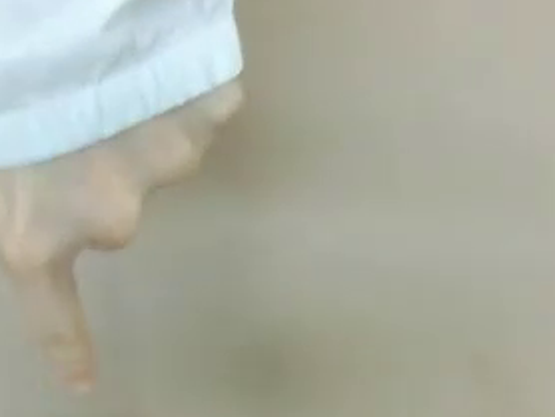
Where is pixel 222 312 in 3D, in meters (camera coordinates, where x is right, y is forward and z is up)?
(-0.026, 0.350, -0.050)

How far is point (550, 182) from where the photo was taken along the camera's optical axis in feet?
1.167

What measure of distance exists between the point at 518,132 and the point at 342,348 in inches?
5.49

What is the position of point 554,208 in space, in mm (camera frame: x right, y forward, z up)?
(142, 355, 2)

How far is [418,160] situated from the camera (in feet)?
1.162

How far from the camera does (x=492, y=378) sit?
35.2 cm

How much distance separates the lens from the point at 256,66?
353mm

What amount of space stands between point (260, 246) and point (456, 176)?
0.337 ft

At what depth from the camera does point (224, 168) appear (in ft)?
1.152

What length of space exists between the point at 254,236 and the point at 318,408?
0.090m

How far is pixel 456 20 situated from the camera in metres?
0.356

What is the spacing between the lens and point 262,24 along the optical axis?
354 millimetres

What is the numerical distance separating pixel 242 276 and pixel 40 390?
0.118 m

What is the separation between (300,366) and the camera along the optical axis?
1.148 feet

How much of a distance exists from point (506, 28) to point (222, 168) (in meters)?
0.163

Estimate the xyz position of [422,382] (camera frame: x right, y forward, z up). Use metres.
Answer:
(0.074, 0.351, -0.084)

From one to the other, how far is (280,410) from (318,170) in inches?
4.65

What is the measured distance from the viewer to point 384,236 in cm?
35.3
